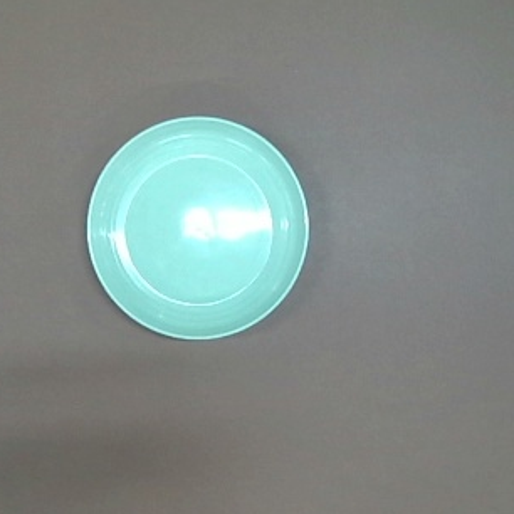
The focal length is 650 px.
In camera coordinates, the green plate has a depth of 600 mm.
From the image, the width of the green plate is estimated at 197 mm.
